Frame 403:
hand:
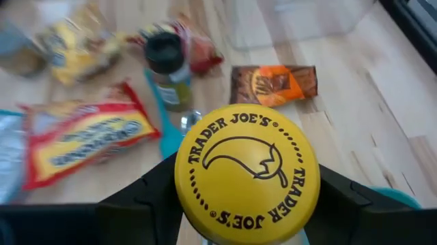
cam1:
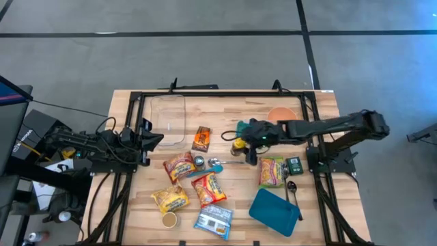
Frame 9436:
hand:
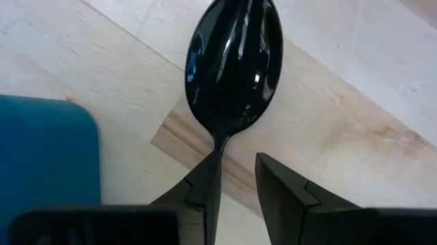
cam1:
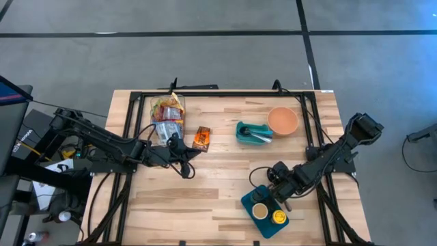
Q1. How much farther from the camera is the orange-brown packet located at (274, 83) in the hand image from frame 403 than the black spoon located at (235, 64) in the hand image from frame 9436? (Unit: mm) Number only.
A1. 228

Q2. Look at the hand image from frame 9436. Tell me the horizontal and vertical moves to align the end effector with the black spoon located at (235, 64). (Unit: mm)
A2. left 3, then up 45

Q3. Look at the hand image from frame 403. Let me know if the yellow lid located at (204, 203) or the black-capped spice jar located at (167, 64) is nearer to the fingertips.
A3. yellow lid

